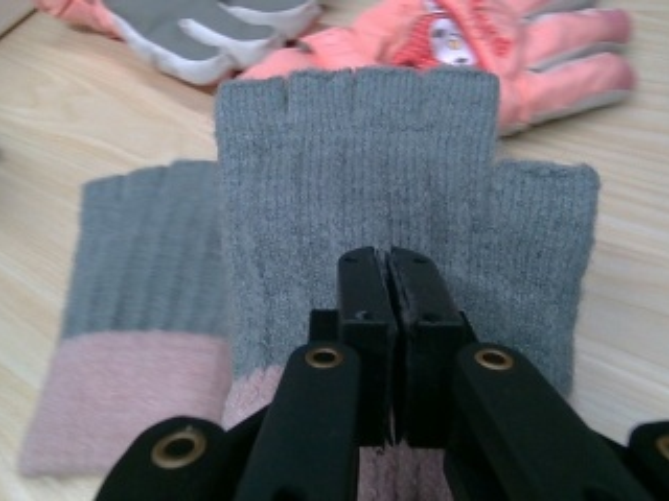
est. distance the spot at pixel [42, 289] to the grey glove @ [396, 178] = 199 millimetres
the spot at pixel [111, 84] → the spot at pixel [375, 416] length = 303 millimetres
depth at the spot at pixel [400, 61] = 209 millimetres
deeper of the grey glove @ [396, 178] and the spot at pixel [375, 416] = The grey glove @ [396, 178]
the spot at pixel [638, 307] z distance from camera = 171 millimetres
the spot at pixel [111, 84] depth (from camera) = 298 millimetres
